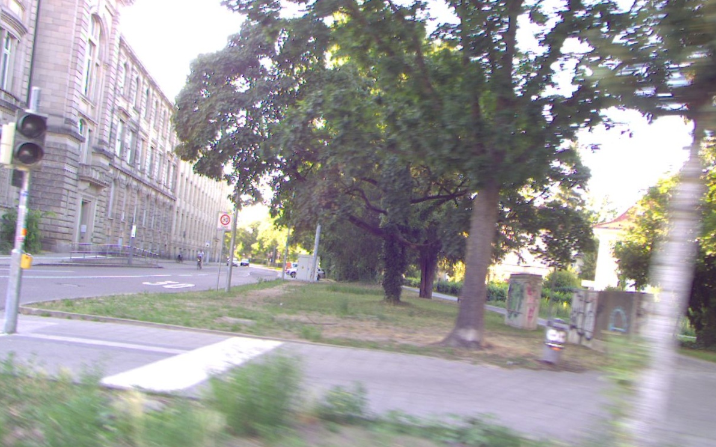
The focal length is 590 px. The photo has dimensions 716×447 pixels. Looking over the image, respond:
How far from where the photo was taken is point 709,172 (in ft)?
11.8

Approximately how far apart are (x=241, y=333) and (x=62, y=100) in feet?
96.2

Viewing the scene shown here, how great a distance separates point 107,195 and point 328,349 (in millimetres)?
40567

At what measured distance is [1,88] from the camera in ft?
102

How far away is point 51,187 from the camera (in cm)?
3446

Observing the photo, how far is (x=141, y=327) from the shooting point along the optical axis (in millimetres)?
10628

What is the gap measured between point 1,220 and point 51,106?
25.0 ft

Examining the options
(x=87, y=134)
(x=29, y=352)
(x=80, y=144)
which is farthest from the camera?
(x=87, y=134)

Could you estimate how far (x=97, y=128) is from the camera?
4074 centimetres

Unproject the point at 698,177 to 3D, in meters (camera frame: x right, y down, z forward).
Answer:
(2.09, -0.27, 3.59)

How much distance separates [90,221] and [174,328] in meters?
32.0

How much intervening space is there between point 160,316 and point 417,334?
5.45 metres

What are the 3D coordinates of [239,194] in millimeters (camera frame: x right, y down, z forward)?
(-4518, -990, 23243)

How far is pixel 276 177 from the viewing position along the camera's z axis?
23225 millimetres

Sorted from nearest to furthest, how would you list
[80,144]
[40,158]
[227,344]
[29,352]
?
[29,352]
[40,158]
[227,344]
[80,144]

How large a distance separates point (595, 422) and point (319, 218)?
12.1 meters

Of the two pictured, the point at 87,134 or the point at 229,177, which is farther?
the point at 87,134

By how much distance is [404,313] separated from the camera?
19.0 m

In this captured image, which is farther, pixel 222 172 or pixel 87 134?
pixel 87 134

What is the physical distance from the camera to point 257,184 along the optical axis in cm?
2387

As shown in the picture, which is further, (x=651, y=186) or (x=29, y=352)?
(x=651, y=186)

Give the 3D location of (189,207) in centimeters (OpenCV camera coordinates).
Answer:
(-2205, -178, 7949)

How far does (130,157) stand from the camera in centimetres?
5207
